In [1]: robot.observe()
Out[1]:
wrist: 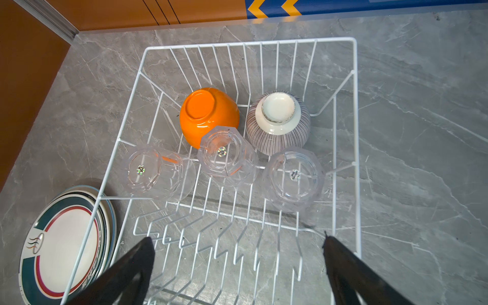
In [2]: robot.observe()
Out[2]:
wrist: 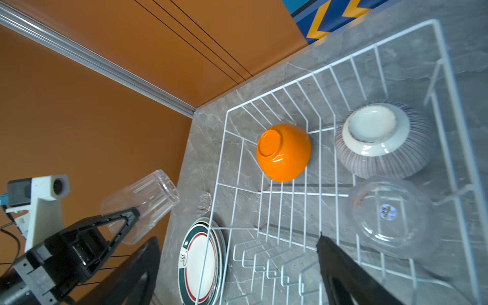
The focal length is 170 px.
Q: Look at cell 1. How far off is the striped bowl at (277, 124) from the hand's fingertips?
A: approximately 18.7 centimeters
